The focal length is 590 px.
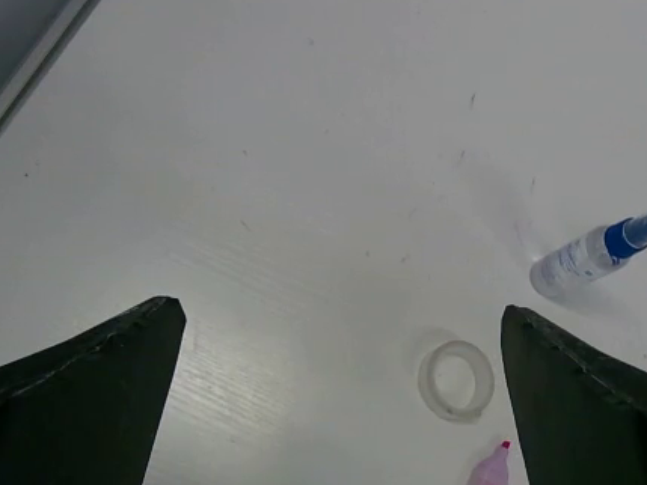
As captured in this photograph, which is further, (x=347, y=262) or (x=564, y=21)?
(x=564, y=21)

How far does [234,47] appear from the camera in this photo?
18.42 inches

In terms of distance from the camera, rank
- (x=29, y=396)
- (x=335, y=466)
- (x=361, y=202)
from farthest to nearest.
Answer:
(x=361, y=202) > (x=335, y=466) > (x=29, y=396)

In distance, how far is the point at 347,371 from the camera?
401 mm

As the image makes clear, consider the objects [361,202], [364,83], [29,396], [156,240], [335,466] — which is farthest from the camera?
[364,83]

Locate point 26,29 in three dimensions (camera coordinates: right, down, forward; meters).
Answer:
(-0.221, -0.159, 0.455)

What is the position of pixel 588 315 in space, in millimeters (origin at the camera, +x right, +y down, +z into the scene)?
(206, 57, 445)

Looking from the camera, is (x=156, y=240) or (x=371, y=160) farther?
(x=371, y=160)

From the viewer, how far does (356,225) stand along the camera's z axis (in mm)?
436

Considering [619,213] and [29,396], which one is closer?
[29,396]

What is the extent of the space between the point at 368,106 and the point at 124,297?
23.3 centimetres

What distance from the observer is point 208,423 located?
1.232 ft

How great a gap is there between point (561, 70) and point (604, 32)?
72 mm

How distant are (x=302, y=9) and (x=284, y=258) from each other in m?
0.216

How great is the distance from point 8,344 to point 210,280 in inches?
4.98

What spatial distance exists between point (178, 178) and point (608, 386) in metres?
0.374

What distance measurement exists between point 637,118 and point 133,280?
17.65 inches

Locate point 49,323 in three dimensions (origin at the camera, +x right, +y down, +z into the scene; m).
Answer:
(-0.171, 0.051, 0.380)

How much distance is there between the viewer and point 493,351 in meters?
0.422

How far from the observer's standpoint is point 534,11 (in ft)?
1.761

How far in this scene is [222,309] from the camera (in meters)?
0.400

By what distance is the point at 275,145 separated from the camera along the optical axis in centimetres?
44.6

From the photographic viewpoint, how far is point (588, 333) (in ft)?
1.443
